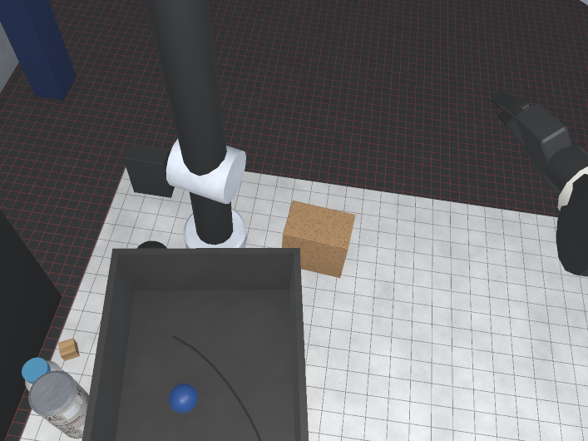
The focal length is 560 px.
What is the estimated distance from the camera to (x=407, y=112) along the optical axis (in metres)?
2.16

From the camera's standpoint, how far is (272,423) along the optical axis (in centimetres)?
77.2

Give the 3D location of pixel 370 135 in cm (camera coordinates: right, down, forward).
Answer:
(28.7, -32.0, 208.6)

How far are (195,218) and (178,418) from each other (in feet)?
0.95

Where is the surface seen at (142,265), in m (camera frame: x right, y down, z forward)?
(-0.216, 0.064, 0.800)

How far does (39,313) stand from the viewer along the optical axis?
1.54m

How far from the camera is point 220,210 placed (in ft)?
2.66

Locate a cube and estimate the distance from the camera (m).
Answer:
[68,349], 0.796 m

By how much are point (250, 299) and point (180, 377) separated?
0.513ft

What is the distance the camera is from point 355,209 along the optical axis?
979mm

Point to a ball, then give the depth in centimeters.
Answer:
[183,398], 74.7 centimeters

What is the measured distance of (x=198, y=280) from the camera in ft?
2.78

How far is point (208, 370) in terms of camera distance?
808 mm

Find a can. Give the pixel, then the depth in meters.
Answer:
(60, 402), 0.648 meters

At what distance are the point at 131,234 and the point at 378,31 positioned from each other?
182.2 centimetres

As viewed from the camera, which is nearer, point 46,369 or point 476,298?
point 46,369

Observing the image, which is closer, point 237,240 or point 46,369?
point 46,369

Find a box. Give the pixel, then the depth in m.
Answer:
(318,237), 0.829 m

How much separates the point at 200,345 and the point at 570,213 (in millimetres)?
533

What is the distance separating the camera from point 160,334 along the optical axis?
83.3 cm
